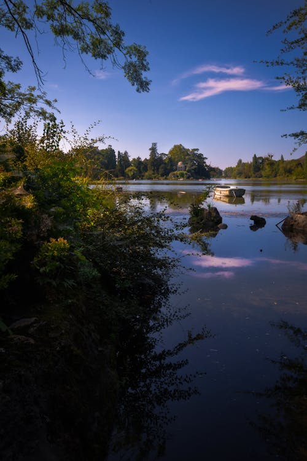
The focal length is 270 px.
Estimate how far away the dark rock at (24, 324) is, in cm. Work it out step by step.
Edges: (9, 326), (36, 319)
True size ≈ 32.3 cm
Size in pixels = √((36 - 9)² + (326 - 319)²) = 28 px
Depth = focal length · true size / size in pixels = 270 · 32.3 / 28 = 311.5 cm
